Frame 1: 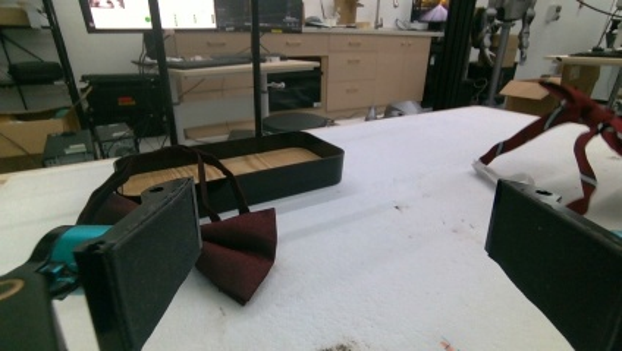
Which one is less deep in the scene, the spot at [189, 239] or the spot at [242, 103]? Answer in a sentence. The spot at [189, 239] is nearer.
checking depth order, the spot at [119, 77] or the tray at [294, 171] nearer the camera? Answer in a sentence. The nearer one is the tray at [294, 171].
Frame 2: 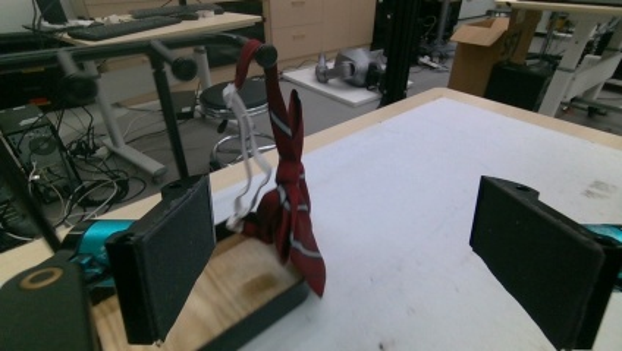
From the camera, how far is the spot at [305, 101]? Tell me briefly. Depth: 2318 millimetres.
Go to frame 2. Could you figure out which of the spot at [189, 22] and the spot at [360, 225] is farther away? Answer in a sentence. The spot at [189, 22] is deeper.
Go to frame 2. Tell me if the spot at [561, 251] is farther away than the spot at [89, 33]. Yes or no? No.
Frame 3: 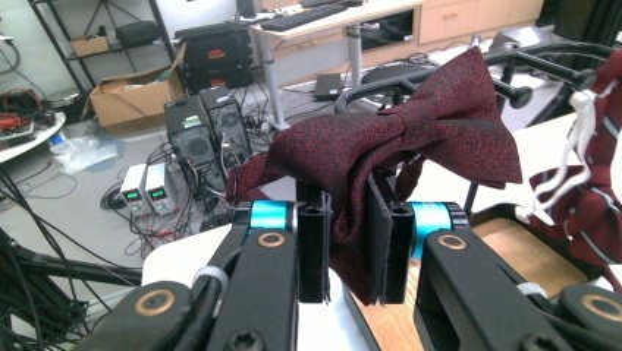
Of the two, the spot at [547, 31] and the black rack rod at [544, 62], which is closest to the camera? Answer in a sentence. That's the black rack rod at [544, 62].
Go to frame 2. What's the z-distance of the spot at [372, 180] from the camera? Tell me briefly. 396 millimetres.
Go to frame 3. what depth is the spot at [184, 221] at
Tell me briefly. Somewhere near 1415 millimetres.
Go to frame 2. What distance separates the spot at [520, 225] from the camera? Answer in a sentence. It's about 78 millimetres away.
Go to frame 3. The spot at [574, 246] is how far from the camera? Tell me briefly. Roughly 249 millimetres from the viewpoint.
